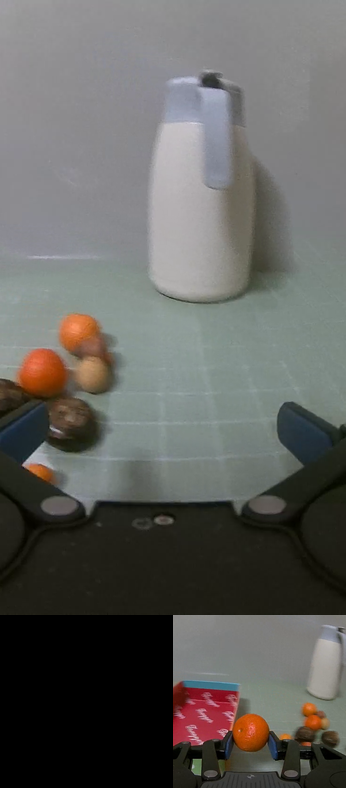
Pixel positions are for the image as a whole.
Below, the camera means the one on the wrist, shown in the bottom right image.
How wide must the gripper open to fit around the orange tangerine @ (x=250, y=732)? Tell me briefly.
Just about 34 millimetres.

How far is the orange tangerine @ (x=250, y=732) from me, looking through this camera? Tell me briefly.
Around 116 millimetres.

